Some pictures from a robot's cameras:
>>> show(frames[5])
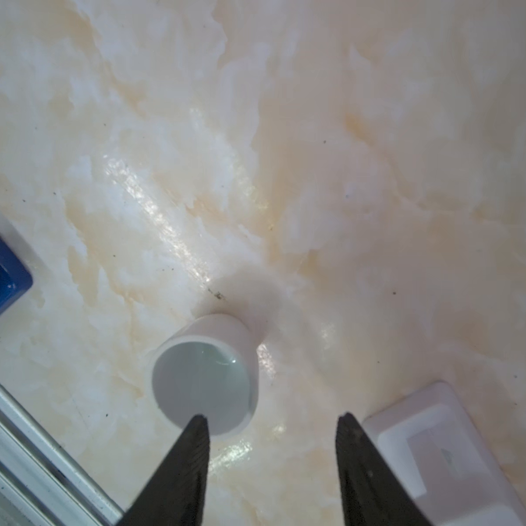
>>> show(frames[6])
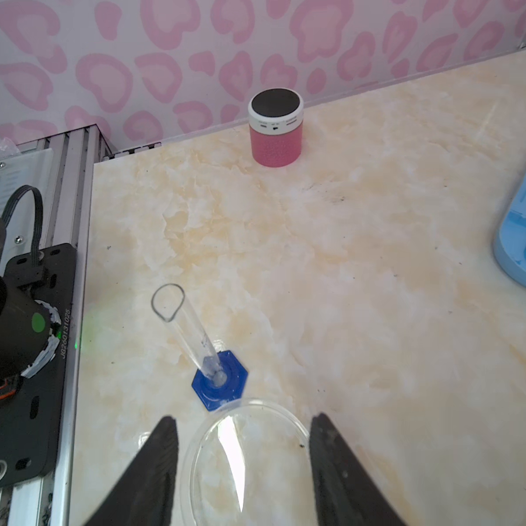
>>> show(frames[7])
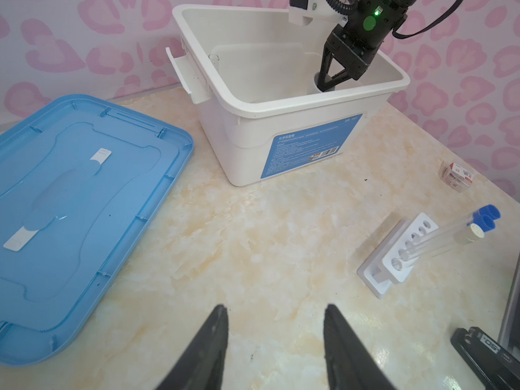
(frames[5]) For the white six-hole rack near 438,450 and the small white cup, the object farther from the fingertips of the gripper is the white six-hole rack.
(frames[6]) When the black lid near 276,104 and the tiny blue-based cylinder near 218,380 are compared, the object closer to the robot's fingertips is the tiny blue-based cylinder.
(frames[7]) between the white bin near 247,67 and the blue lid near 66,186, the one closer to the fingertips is the blue lid.
